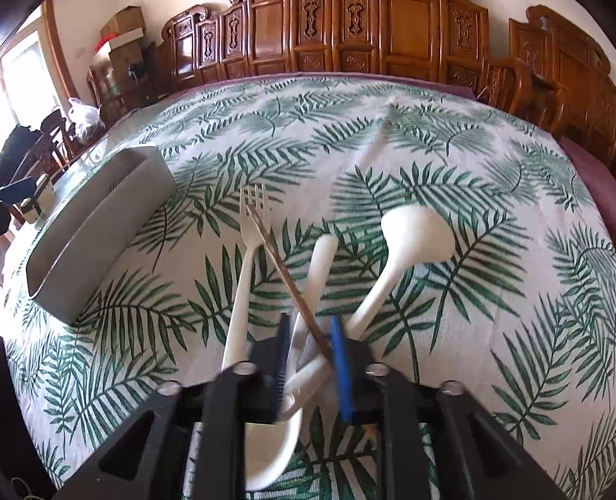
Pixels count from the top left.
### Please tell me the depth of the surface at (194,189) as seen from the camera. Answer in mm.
241 mm

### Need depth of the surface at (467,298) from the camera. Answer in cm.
13.2 cm

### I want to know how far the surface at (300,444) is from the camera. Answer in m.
0.096 m

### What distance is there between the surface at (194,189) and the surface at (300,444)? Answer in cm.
24.7 cm

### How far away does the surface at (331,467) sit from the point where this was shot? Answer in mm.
86 mm

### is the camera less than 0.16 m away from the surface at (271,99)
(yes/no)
No

